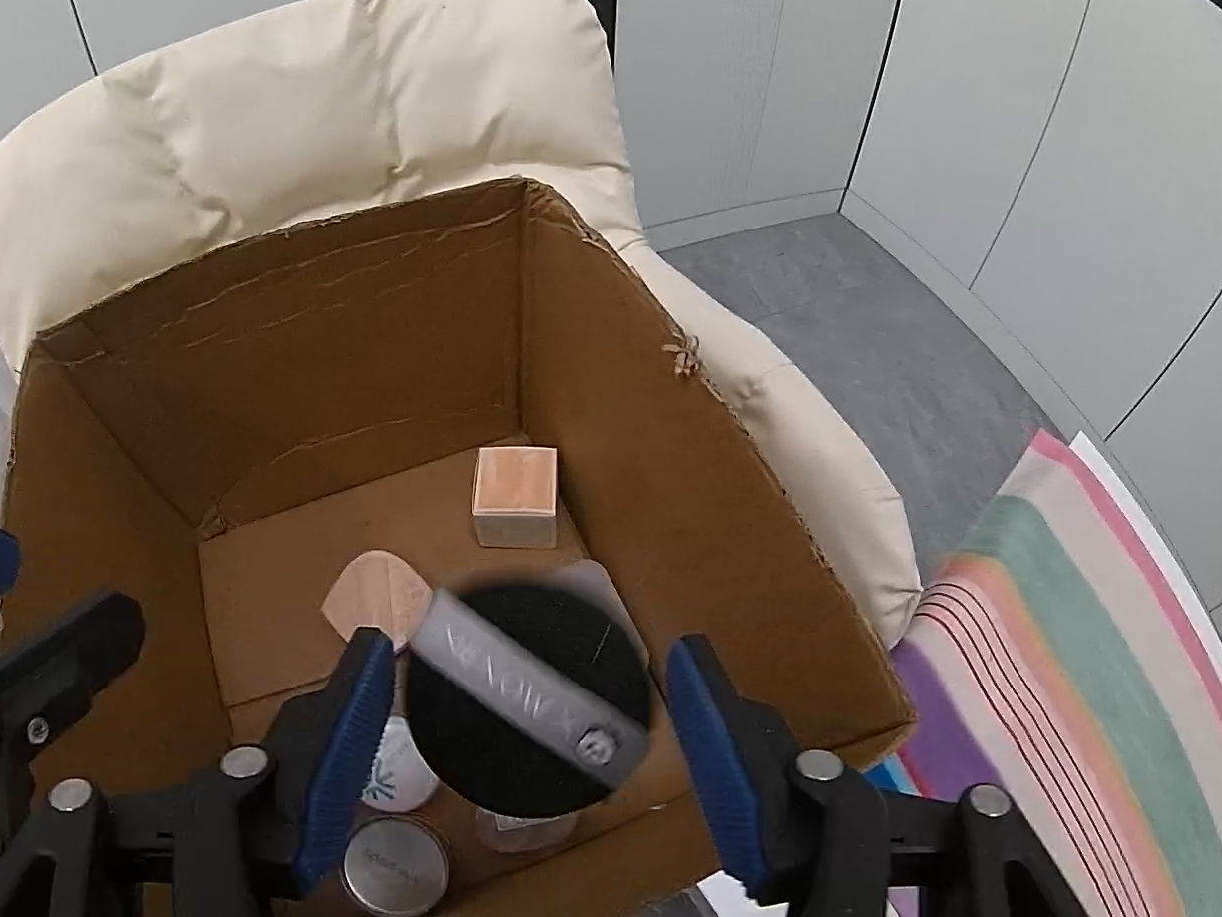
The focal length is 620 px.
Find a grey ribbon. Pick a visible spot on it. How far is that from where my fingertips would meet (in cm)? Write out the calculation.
Where the fingertips would meet: at (528, 657), depth ≈ 12.9 cm
Grey ribbon: at (502, 675), depth ≈ 11.5 cm
Ahead = object depth - fingertip depth = 11.5 - 12.9 = -1.4 cm
Right of the fingertips ≈ -0.5 cm
Down from the fingertips ≈ 0.0 cm
Total distance = sqrt(ahead^2 + right^2 + down^2) = sqrt((-1.4)^2 + (-0.5)^2 + 0.0^2) = 1.5 cm
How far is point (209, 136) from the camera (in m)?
0.336
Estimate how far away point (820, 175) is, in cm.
120.8
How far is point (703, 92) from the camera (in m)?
0.917
